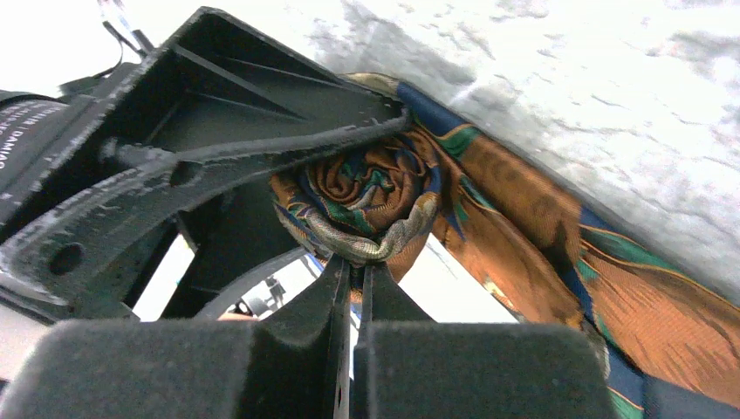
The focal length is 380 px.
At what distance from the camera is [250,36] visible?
0.431 feet

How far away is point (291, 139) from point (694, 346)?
0.12 metres

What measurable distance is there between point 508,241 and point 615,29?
6.9 centimetres

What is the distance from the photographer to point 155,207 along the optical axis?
0.331 ft

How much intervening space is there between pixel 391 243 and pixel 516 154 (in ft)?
0.16

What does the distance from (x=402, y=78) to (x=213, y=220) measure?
105 millimetres

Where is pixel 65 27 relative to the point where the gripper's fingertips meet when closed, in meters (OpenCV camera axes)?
(-0.530, -0.329, 0.497)

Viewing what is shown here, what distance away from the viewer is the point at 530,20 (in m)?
0.09

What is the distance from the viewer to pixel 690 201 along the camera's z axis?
85 millimetres

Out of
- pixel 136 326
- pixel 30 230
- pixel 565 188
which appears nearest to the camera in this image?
pixel 136 326

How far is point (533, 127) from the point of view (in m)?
0.11

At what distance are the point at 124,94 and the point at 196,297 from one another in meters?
0.09

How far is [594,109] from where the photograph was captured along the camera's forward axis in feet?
0.30

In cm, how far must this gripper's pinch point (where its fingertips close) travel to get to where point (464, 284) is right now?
6.7

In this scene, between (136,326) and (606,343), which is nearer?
(136,326)

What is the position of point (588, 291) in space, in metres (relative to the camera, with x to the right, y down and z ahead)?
(0.064, 0.025, 0.114)

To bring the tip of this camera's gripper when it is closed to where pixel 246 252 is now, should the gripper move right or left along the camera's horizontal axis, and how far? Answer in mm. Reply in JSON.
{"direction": "left", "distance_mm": 51}

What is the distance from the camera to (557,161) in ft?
0.35

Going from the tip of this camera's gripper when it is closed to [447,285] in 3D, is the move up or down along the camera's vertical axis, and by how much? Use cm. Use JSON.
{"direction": "down", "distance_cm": 2.4}

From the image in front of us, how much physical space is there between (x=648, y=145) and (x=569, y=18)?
1.33 inches

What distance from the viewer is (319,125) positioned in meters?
0.12

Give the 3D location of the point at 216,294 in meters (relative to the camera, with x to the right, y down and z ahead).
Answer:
(-0.066, 0.036, 0.155)

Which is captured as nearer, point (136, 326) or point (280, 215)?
point (136, 326)

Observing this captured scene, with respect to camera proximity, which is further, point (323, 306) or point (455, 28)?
point (455, 28)

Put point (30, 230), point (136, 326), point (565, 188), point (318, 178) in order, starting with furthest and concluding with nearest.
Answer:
point (318, 178) → point (565, 188) → point (30, 230) → point (136, 326)

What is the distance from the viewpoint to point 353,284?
0.10 meters

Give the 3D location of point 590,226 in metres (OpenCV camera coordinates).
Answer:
(0.059, 0.005, 0.104)
